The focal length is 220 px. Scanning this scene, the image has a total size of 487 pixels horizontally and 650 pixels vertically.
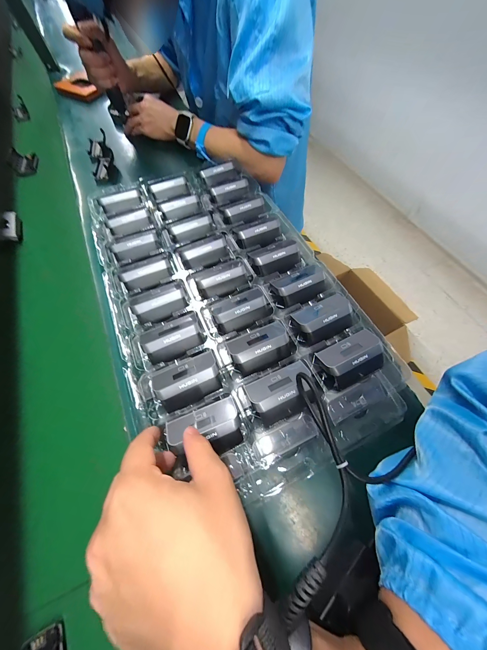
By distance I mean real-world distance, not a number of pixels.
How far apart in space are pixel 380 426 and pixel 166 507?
252 mm

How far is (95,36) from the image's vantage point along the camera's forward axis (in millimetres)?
444

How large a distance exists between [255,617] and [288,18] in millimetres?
643

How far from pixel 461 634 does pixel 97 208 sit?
2.008 ft

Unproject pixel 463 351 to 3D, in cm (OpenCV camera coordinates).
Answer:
(101.1, 12.0, 102.7)

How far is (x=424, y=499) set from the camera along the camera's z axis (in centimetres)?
18.3

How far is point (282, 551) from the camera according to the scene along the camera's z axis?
0.22 metres

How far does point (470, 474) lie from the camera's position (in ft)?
0.61

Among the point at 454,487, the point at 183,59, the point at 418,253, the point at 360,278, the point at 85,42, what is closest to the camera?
the point at 454,487

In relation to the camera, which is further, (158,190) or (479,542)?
(158,190)

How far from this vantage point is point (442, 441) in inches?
8.11

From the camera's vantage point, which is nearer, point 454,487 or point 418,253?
point 454,487

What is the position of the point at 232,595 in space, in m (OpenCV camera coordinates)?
(-0.006, 0.134, 0.111)

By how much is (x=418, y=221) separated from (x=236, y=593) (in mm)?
1897

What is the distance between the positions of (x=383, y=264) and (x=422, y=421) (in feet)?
4.11

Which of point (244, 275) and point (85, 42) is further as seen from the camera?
point (85, 42)

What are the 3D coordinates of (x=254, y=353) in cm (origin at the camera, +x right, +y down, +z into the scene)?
(1.3, 3.3, 26.1)

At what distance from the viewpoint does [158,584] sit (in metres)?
0.11

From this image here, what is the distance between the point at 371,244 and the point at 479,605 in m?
1.46

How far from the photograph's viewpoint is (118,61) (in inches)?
19.62

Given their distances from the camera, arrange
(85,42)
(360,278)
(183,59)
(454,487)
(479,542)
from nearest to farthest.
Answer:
(479,542) → (454,487) → (85,42) → (183,59) → (360,278)

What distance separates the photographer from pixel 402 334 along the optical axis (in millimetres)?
838

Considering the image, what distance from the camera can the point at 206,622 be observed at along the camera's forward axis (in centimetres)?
10.3
